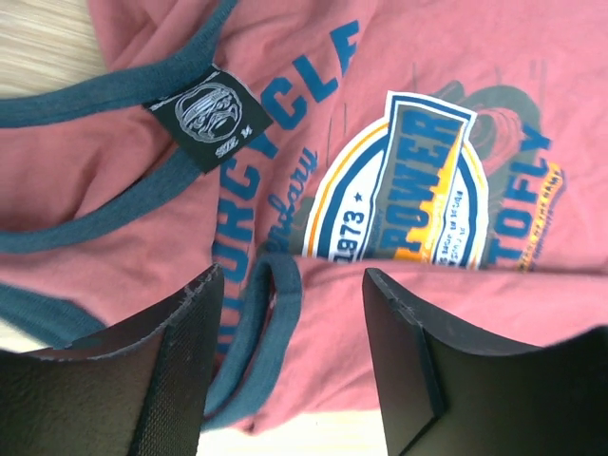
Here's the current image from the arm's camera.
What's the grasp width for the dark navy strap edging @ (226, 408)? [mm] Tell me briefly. For the dark navy strap edging @ (226, 408), the width is 29 mm.
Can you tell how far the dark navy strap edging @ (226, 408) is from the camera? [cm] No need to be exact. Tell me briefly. The dark navy strap edging @ (226, 408) appears at a camera distance of 20 cm.
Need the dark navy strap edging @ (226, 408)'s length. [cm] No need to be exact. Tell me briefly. Along its longest axis, the dark navy strap edging @ (226, 408) measures 10 cm.
